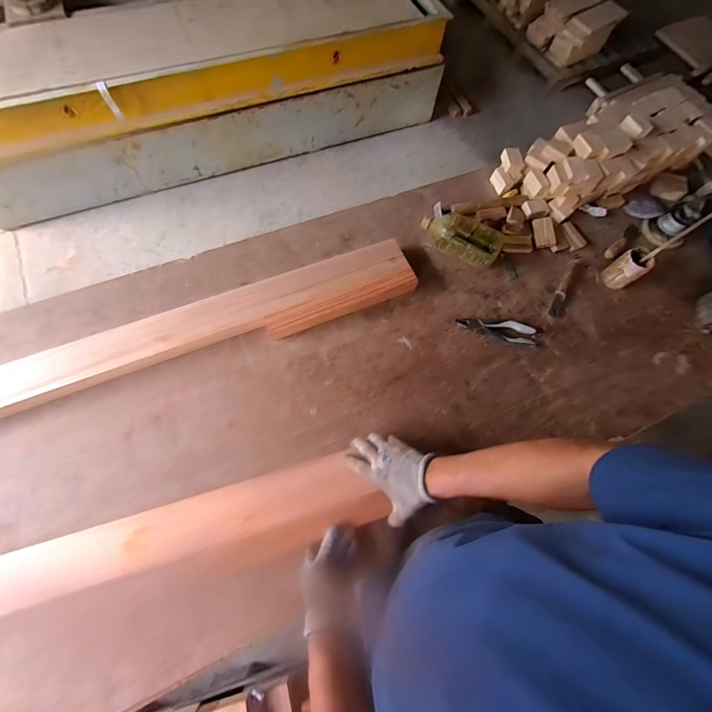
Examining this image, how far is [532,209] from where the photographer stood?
94.3 centimetres

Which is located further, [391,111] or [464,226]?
[391,111]

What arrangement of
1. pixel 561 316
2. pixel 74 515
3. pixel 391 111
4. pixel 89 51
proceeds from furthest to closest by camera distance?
pixel 391 111, pixel 89 51, pixel 561 316, pixel 74 515

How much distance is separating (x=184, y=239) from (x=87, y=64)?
0.705m

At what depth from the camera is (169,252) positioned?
163.9 cm

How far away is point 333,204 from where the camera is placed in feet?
6.166

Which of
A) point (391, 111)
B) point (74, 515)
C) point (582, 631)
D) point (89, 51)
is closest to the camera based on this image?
point (582, 631)

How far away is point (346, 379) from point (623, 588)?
0.586m

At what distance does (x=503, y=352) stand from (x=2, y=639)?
3.599ft

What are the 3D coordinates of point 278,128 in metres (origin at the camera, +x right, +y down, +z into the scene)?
(-0.418, -1.221, 1.730)

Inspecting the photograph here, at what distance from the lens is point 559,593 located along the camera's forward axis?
21.3 cm

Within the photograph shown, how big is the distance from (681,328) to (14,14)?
267.0cm

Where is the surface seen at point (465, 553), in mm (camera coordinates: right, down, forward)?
(102, 184, 301)

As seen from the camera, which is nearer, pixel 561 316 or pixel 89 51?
pixel 561 316

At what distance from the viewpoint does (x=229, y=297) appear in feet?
2.393

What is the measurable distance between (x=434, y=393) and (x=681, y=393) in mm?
573

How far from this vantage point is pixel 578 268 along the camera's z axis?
2.880ft

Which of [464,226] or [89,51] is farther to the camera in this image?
[89,51]

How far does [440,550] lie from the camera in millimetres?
339

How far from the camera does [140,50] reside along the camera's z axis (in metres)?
1.347

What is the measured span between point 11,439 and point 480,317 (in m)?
1.056

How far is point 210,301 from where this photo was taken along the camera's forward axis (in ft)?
2.376

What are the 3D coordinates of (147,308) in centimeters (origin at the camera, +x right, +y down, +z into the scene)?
(-49.5, -11.2, 76.6)
